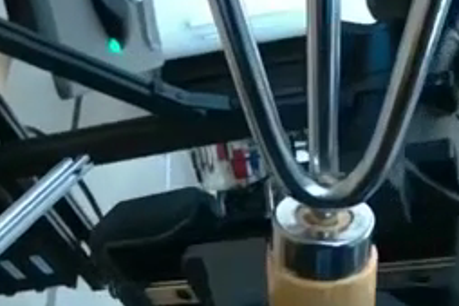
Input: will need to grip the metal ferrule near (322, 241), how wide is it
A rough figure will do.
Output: 0.01 metres
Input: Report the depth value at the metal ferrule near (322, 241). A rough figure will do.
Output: 0.09 metres
